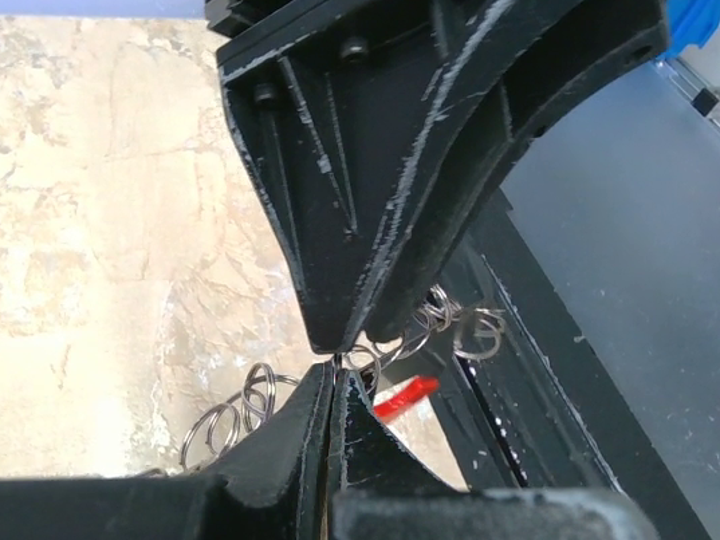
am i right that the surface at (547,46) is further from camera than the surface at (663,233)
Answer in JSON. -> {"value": false}
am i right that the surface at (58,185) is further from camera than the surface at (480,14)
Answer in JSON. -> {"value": true}
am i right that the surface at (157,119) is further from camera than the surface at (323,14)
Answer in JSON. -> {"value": true}
